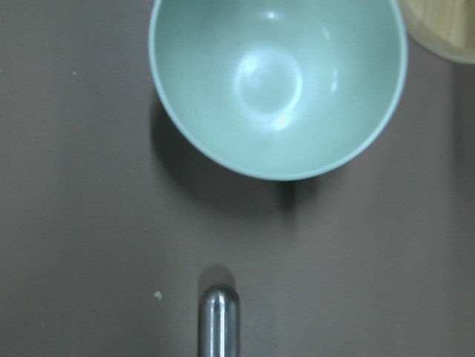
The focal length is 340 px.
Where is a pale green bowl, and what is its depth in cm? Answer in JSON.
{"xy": [280, 88], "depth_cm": 22.4}
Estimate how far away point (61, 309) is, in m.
0.212
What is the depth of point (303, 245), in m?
0.232
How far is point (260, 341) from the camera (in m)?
0.227
